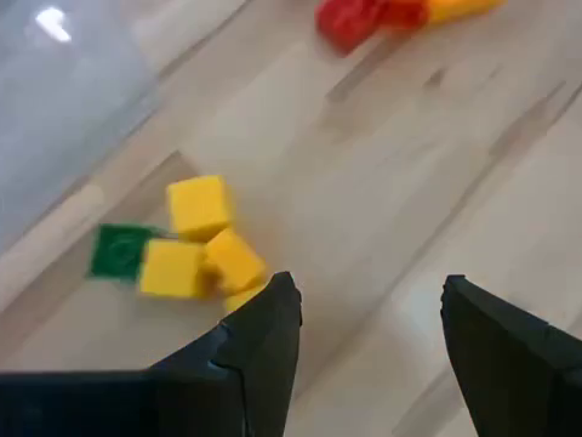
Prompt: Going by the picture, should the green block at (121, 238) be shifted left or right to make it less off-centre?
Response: Right

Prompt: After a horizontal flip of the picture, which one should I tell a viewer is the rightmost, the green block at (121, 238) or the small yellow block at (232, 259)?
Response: The green block

